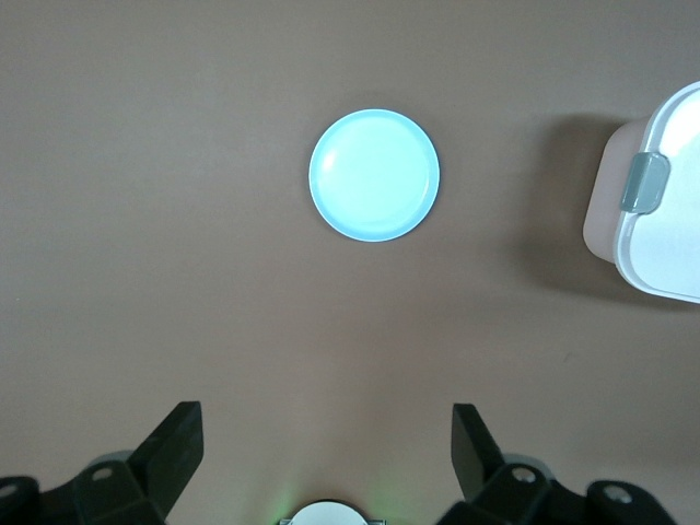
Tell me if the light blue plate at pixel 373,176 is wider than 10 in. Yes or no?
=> no
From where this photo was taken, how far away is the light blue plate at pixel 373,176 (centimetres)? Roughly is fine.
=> 61 cm
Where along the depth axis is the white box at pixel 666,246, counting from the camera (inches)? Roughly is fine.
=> 19 in
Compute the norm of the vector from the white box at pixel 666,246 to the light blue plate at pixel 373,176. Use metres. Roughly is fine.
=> 0.37 m
